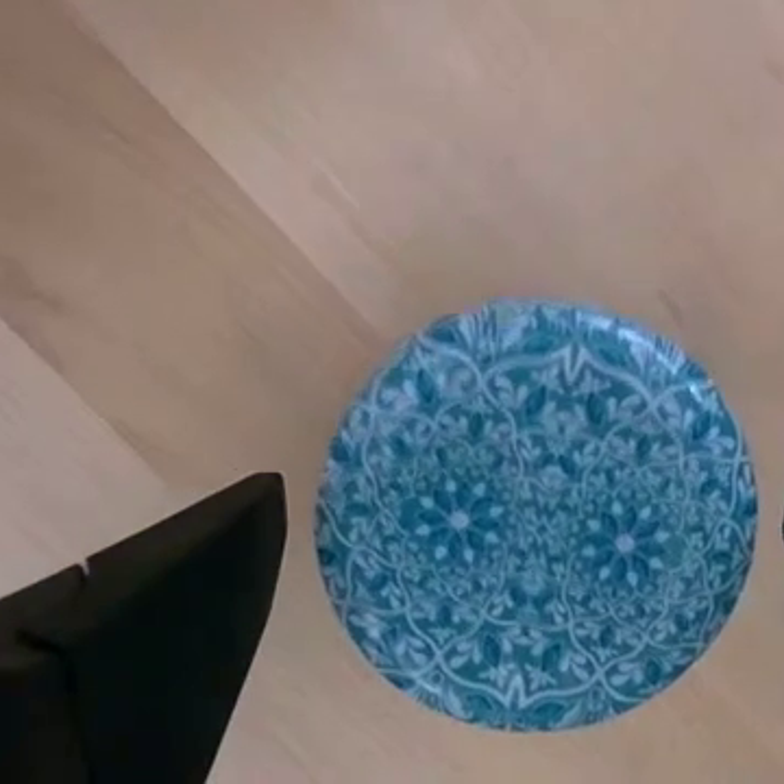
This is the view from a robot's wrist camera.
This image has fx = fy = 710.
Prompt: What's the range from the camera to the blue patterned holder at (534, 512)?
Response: approximately 95 millimetres

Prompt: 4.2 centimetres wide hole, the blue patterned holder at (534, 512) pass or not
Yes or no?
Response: no

